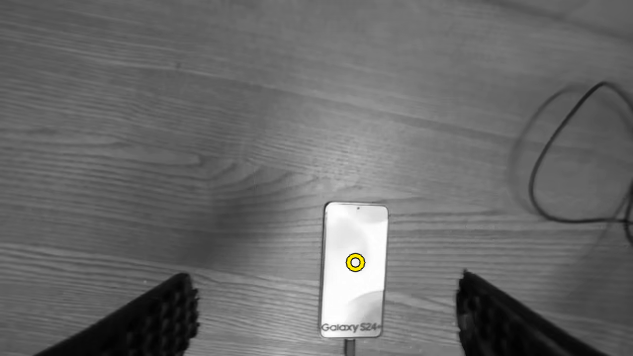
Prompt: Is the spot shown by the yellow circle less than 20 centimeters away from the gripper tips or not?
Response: no

